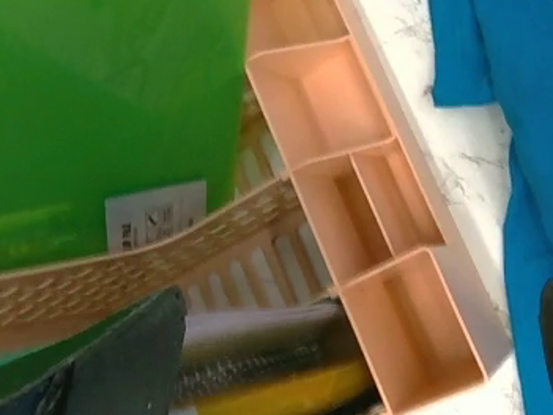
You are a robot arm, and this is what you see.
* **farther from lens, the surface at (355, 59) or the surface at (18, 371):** The surface at (355, 59)
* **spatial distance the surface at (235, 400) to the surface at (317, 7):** 30 cm
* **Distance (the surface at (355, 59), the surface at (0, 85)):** 22 cm
